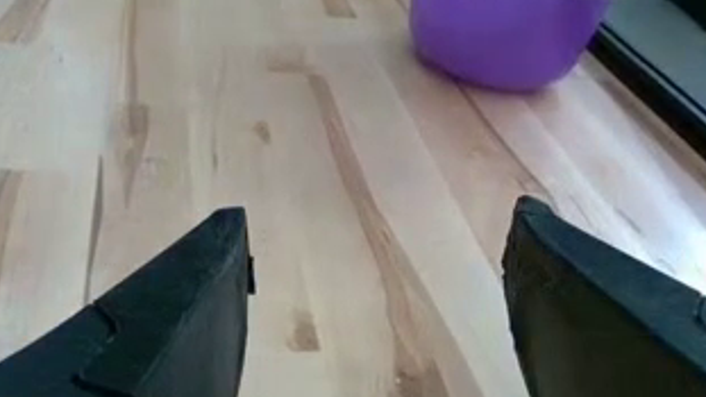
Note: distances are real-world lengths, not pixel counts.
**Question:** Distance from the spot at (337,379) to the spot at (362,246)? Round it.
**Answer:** Approximately 8 centimeters

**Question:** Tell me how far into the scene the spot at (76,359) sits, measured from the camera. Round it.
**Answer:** Approximately 6 centimeters

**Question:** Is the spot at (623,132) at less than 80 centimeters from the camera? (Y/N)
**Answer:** Y

